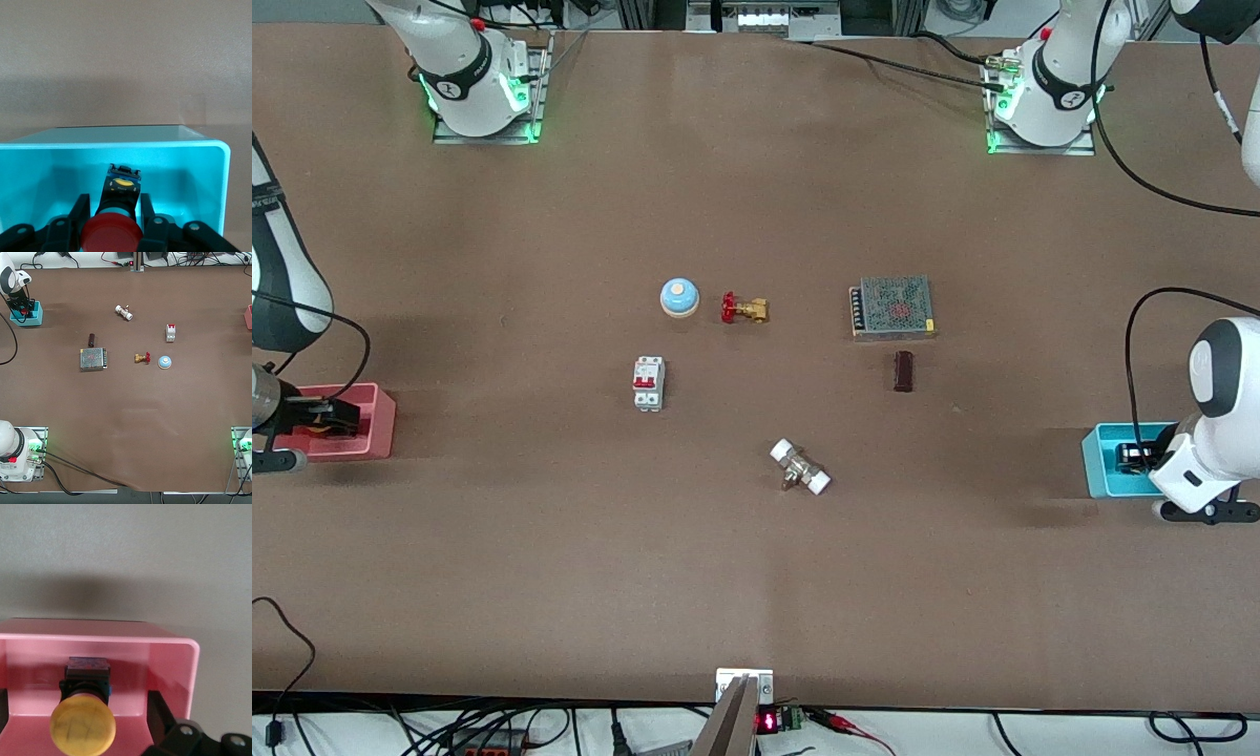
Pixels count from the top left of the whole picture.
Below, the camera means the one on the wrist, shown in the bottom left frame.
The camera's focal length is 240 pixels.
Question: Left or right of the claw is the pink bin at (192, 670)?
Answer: right

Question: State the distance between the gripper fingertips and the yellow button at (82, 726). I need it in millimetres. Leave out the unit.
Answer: 32

